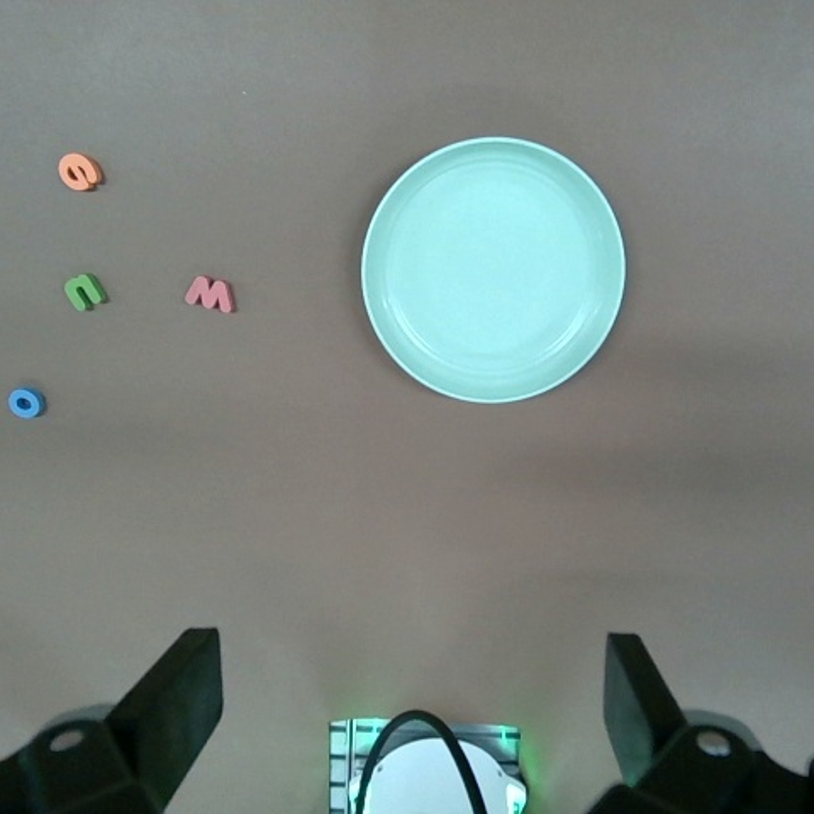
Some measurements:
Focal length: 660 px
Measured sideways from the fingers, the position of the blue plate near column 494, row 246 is 0.04m to the right.
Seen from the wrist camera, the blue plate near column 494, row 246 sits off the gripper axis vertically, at 0.14m up.
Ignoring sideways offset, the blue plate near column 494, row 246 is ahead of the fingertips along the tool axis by 0.36m.
